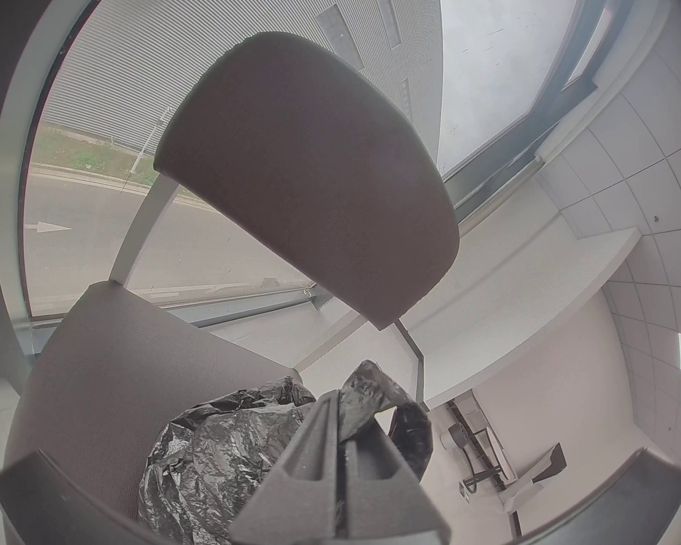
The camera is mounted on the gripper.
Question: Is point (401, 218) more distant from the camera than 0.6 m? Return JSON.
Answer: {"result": false}

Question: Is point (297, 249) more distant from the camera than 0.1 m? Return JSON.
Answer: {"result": true}

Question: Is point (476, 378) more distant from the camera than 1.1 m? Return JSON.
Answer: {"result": true}

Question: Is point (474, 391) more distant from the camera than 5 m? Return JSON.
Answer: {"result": false}

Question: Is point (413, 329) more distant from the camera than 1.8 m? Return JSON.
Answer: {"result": true}

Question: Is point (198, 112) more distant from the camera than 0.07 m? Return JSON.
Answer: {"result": true}

